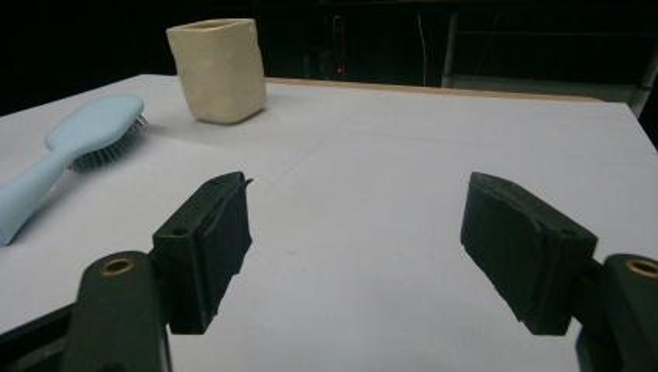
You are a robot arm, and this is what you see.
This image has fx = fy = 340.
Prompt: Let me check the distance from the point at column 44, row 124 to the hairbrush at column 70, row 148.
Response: Best guess: 233 mm.

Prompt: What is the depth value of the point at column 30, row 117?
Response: The camera is 488 mm from the point at column 30, row 117.

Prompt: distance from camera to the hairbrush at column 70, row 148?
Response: About 296 mm.

